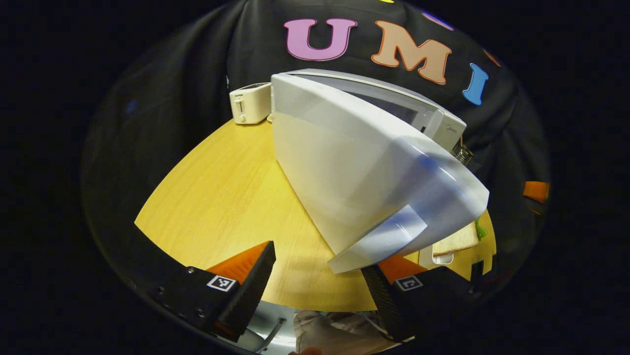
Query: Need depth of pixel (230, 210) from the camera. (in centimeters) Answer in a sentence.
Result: From the viewpoint of this photo, pixel (230, 210) is 27.7 centimeters away.
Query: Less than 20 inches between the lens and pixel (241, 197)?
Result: Yes.
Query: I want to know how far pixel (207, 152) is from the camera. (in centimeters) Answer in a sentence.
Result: Measured from the camera, pixel (207, 152) is 42.1 centimeters away.
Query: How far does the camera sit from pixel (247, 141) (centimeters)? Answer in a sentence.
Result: Relative to the camera, pixel (247, 141) sits at a depth of 47.4 centimeters.
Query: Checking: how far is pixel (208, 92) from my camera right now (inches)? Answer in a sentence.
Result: The z-distance from the camera to pixel (208, 92) is 20.5 inches.
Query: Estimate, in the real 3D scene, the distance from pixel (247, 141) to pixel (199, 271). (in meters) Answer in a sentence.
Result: The real-world distance between pixel (247, 141) and pixel (199, 271) is approximately 0.484 meters.
